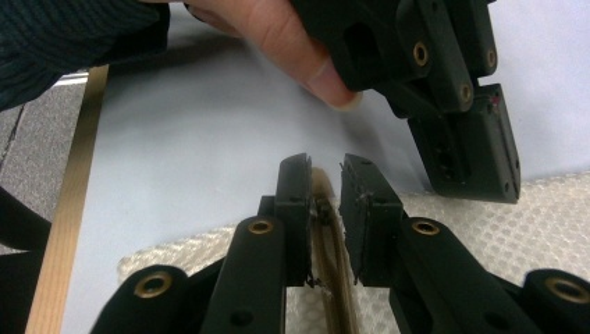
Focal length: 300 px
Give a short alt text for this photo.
Black gripper jaws over textured fabric, with a hand nearby
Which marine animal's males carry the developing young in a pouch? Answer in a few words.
the seahorse
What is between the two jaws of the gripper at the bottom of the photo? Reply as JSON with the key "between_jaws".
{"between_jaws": "a narrow beige-brown strip"}
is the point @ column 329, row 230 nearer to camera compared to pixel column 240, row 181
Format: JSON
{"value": true}
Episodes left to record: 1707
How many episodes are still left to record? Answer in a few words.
1707 episodes
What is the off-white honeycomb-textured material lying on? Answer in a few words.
a pale, smooth work surface
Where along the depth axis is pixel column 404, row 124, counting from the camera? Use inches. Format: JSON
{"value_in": 5.7}
